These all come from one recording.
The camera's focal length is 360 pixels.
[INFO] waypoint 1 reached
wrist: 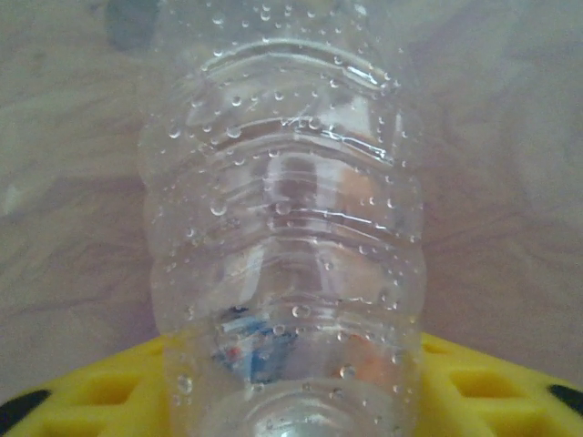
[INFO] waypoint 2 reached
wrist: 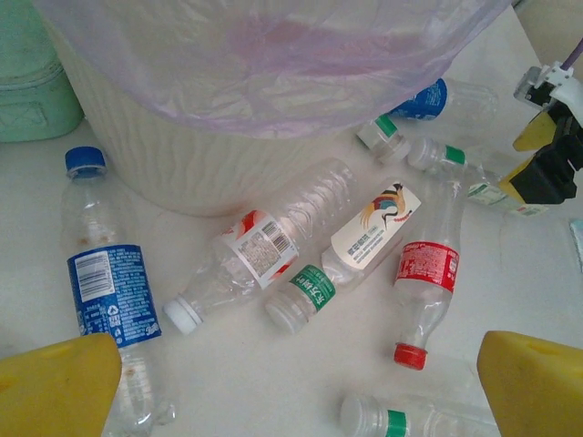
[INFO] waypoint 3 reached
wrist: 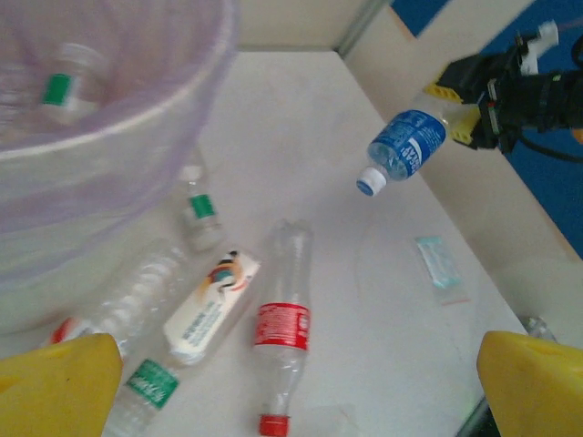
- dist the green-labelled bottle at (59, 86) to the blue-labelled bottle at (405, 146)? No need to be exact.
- 13in
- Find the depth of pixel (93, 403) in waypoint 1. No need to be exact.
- 3in
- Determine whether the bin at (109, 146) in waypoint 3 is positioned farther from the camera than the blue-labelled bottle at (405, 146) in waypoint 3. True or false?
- False
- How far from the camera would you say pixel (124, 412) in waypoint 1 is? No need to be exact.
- 2in
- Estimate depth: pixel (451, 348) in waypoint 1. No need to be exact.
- 3in
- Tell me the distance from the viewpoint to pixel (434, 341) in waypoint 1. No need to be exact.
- 3in
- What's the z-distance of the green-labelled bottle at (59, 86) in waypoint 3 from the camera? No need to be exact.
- 11in
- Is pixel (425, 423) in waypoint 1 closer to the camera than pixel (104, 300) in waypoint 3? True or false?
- True
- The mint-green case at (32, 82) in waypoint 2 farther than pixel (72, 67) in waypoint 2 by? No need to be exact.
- 3in
